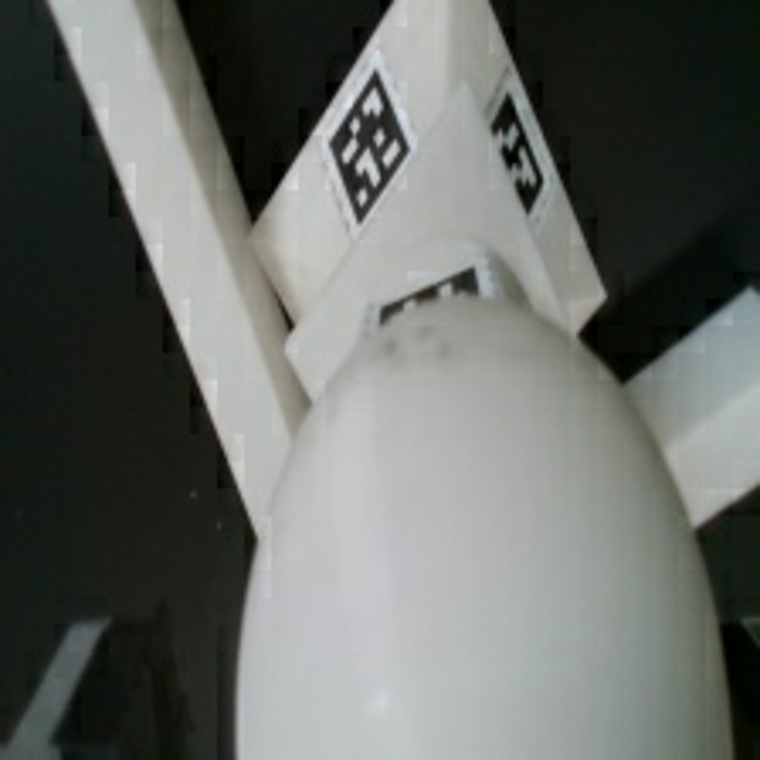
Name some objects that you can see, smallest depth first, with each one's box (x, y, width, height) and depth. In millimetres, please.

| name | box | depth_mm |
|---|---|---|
| long white bar | [48, 0, 257, 522] | 144 |
| white rectangular block | [285, 85, 282, 312] | 146 |
| white rectangular block | [251, 0, 353, 332] | 158 |
| white rectangular block | [628, 288, 132, 238] | 178 |

